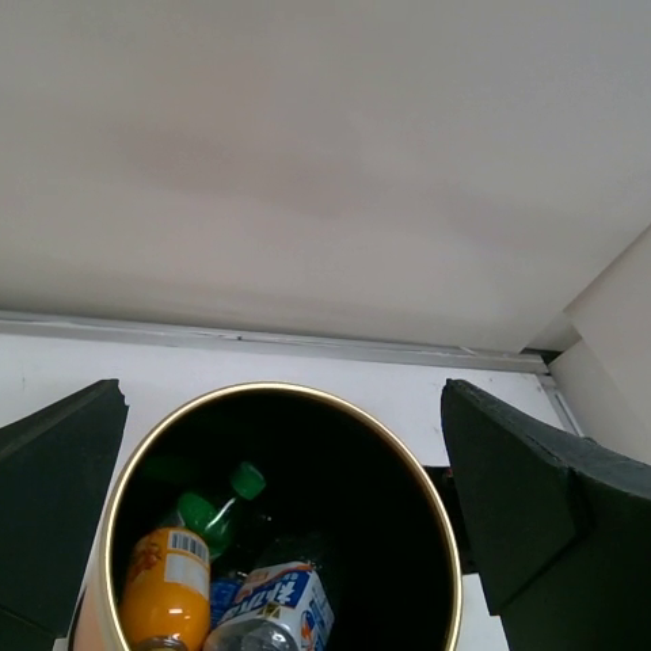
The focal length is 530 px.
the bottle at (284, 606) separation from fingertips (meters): 0.262
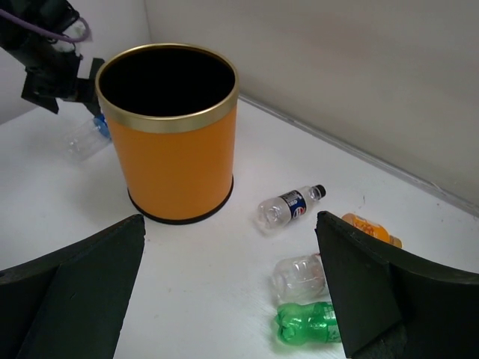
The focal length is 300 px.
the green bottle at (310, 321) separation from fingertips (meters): 0.374
